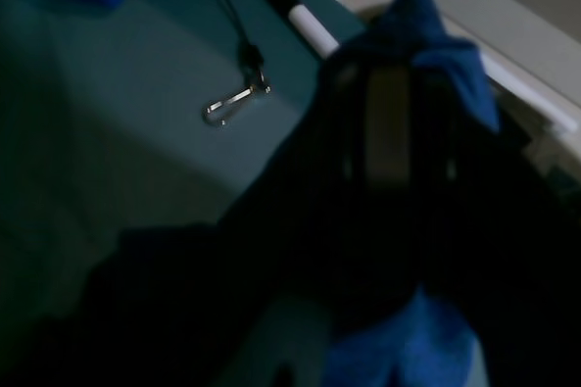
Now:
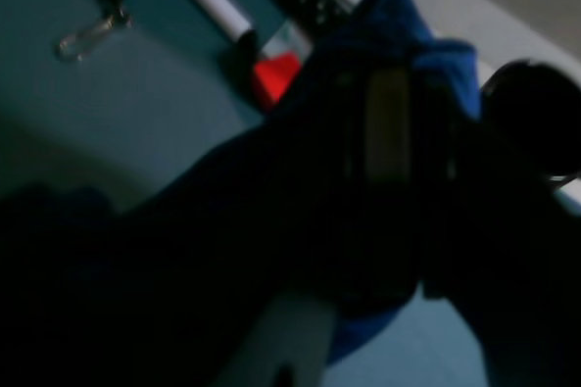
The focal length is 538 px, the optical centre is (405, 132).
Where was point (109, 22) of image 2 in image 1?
[250, 87]
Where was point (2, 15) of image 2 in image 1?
[159, 81]
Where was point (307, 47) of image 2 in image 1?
hidden
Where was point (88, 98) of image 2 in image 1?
[232, 163]
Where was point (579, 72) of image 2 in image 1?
out of view
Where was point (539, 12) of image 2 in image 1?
out of view
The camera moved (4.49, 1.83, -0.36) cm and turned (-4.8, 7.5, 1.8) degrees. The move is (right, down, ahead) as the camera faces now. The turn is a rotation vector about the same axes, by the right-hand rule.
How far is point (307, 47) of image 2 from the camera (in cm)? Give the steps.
Same point in image 1: hidden, so can't triangulate
Depth by eye ≈ 43.3 cm
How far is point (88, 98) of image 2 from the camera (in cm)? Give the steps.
Same point in image 1: (232, 163)
Lens distortion: small
With the camera's turn undone = (232, 163) rotated by (4.8, -7.5, -1.8) degrees = (151, 125)
Parallax in x = 151 - 88 = 63 px
Pixels from centre = 151 - 405 = -254 px
Depth = (focal length * move right - pixels from centre * move ahead) / parallax = (538 * 4.49 - (-254) * (-0.36)) / 63 = (2415.62 - 91.44) / 63 = 2324.18 / 63 = 36.9 cm
